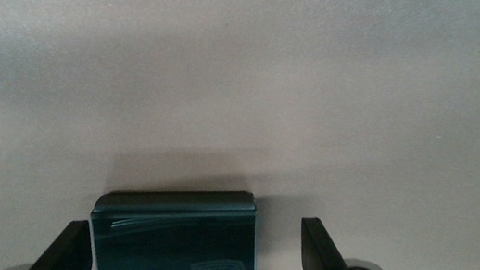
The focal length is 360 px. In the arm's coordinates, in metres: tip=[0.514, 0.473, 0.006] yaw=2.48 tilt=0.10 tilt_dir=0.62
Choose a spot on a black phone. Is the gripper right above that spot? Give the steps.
Black phone: at (173, 255)
Where the gripper would land: (196, 225)
Error right in the picture ≈ -0.009 m
Error up in the picture ≈ -0.005 m
Picture right, in the arm's axes = (cos(yaw), sin(yaw)) = (cos(2.48), sin(2.48)) = (-0.789, 0.614)
Picture up, in the arm's axes = (-sin(yaw), cos(yaw)) = (-0.614, -0.789)
Move = error right × picture right + error up × picture up = -0.009 × (-0.789, 0.614) + (-0.005) × (-0.614, -0.789) = (0.010, -0.002) m
New position = tip + move = (0.514, 0.473) + (0.010, -0.002) = (0.524, 0.471) m
Distance to move = √(0.010² + (-0.002)²) = 0.010 m
Lined up (within 0.02 m)? 0.010 < 0.02, so yes
